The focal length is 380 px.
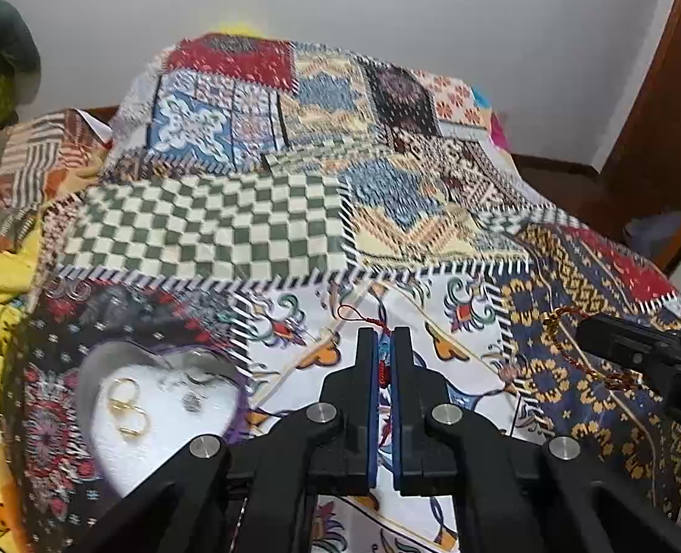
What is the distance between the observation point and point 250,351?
243 millimetres

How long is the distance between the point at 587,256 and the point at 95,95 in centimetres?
169.2

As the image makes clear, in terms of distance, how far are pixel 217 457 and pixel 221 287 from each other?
215mm

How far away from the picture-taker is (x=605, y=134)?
70.29 inches

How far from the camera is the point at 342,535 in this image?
16.4cm

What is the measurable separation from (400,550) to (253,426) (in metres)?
0.109

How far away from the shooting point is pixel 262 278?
0.928ft

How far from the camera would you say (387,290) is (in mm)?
269

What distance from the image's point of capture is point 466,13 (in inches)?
47.77

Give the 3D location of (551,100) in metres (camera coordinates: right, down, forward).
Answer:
(1.090, -0.920, 1.587)

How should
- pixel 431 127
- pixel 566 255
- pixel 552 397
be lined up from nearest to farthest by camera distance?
pixel 552 397 < pixel 566 255 < pixel 431 127

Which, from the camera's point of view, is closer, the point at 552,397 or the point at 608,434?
the point at 608,434

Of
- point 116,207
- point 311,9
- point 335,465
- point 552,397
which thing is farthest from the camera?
point 311,9

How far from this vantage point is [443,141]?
2.202 ft

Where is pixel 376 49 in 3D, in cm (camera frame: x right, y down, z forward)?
(12.3, -90.8, 131.2)

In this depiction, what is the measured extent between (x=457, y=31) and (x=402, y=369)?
1640 millimetres

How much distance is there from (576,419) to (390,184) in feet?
0.878

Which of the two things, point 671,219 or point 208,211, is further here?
point 671,219

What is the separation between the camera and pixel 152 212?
288 mm

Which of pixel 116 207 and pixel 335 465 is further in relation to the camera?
pixel 116 207

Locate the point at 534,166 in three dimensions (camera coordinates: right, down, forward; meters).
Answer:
(1.123, -0.635, 1.911)

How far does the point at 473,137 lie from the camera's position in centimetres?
70.6

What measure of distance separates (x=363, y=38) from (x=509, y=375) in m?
1.427
